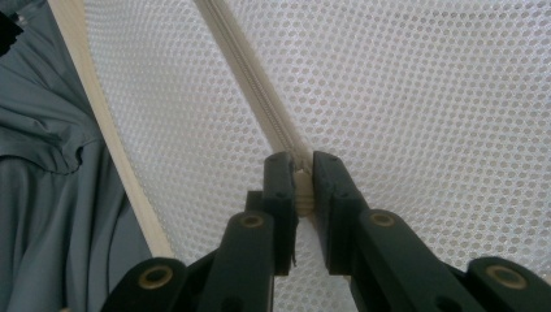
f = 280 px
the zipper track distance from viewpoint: 14.5 cm
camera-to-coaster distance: not found
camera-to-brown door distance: not found
